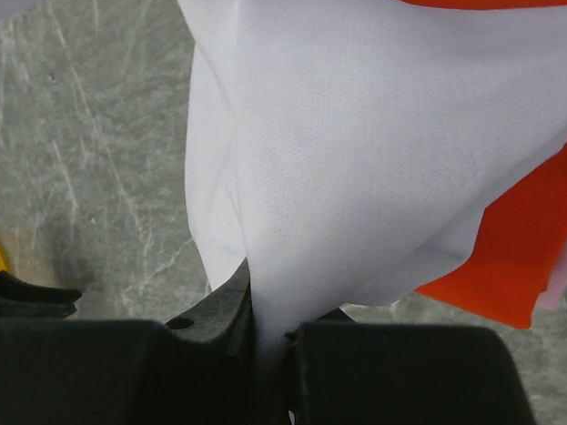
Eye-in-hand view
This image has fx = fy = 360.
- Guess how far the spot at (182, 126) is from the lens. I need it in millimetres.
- 398 millimetres
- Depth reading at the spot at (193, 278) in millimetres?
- 458 millimetres
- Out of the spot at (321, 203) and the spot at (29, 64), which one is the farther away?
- the spot at (29, 64)
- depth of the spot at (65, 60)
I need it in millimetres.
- 454 millimetres
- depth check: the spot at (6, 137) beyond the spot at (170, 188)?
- yes
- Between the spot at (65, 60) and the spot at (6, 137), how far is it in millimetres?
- 208 millimetres
